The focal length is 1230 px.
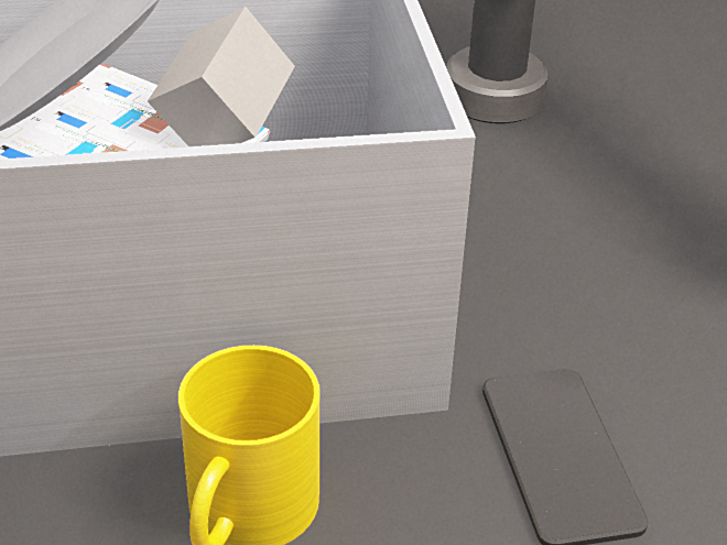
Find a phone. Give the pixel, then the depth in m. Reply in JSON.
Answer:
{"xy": [563, 459], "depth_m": 0.793}

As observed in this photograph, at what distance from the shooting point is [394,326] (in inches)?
30.66

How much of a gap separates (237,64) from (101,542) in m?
0.316

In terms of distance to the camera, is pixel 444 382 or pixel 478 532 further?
pixel 444 382

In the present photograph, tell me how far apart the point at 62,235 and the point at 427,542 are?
284 mm

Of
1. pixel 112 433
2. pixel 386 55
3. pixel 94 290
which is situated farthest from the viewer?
pixel 386 55

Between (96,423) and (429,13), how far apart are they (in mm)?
655

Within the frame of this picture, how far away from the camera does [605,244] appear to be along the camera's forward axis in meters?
0.983

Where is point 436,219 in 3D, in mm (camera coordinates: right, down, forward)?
(43, -31, 730)

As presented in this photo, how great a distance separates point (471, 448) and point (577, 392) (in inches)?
3.47

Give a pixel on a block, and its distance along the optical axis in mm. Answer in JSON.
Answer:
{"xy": [223, 82], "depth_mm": 799}

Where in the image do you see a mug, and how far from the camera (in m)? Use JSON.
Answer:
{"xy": [250, 472], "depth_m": 0.696}

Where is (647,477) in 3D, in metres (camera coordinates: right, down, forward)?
(0.183, 0.132, 0.794)

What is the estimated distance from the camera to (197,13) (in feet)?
3.084

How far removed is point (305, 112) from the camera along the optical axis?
1011mm

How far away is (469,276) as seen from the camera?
94.7 cm

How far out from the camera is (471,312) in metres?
0.915

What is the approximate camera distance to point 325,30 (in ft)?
3.170

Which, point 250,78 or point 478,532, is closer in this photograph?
point 478,532

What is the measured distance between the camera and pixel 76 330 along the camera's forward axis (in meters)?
0.739

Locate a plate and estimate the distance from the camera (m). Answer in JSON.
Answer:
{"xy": [26, 73], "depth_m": 0.814}
